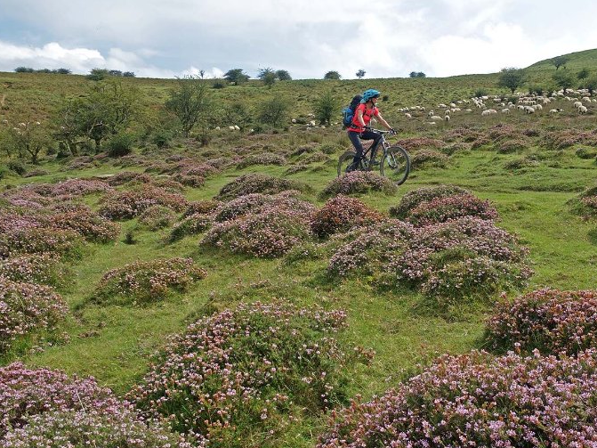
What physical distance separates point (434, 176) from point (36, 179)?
125 feet

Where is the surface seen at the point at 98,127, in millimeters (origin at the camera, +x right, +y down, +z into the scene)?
(-27569, -13137, 71343)

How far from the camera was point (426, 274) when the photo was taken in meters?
10.1

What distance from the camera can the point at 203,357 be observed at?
7283 millimetres

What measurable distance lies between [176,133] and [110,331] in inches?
2376

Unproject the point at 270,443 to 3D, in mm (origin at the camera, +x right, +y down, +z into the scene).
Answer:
(-347, 2813, 6059)

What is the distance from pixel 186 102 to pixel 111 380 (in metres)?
69.2

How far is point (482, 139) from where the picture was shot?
1246 inches

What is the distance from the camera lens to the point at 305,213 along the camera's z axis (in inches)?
662

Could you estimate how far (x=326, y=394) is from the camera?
6.83 metres

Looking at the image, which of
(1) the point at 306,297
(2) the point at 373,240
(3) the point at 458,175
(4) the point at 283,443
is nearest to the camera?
(4) the point at 283,443

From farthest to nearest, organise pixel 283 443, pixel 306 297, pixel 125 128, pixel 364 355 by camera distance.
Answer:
pixel 125 128, pixel 306 297, pixel 364 355, pixel 283 443

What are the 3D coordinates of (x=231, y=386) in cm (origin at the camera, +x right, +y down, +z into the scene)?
(-91, 226, 666)

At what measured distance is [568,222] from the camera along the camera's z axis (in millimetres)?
13693

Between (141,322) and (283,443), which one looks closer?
(283,443)

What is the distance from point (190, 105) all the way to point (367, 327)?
68957 mm

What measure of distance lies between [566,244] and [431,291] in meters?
4.83

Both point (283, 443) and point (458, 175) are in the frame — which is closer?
point (283, 443)

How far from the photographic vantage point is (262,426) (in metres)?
6.30

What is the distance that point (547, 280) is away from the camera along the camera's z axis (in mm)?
9666

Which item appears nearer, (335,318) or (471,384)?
(471,384)

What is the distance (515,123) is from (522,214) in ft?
107

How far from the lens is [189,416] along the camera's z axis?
6.48m
